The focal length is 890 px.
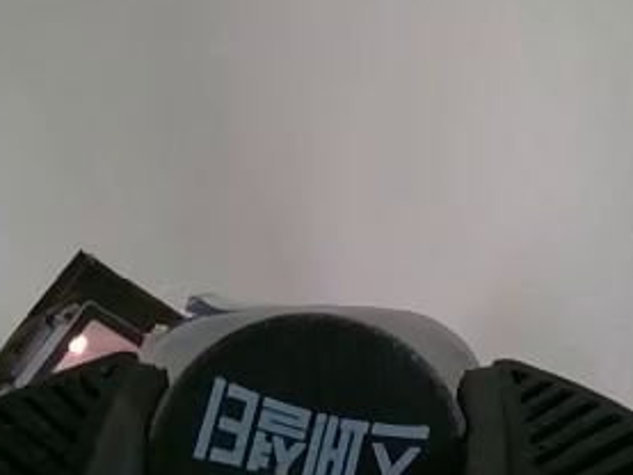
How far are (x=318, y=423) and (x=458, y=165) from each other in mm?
261

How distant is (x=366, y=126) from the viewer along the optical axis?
13.94 inches

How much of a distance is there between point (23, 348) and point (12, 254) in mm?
33

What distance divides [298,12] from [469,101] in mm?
77

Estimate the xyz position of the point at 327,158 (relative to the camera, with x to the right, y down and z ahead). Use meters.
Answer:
(0.005, -0.030, 0.348)

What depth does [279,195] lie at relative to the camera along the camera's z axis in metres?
0.340

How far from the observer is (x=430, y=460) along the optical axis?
0.352 ft

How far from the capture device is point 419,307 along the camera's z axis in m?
0.338

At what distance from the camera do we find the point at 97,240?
12.73 inches

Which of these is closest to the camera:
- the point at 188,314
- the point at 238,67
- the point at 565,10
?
the point at 188,314

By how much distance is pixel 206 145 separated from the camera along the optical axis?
0.340m

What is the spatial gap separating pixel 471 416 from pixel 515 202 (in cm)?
25.7

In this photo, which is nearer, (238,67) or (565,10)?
(238,67)

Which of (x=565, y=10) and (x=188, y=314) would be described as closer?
(x=188, y=314)

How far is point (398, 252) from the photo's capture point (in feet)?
1.123

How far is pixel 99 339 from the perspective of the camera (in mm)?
313

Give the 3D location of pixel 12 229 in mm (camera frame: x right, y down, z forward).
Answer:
(-106, -2, 319)

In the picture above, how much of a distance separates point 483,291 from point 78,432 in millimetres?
256

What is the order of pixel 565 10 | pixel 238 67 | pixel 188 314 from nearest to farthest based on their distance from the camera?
pixel 188 314 → pixel 238 67 → pixel 565 10

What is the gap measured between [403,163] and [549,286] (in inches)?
2.99

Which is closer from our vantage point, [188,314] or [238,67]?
[188,314]

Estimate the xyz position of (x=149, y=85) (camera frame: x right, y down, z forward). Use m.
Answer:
(-0.062, -0.056, 0.342)

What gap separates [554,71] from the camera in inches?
14.82
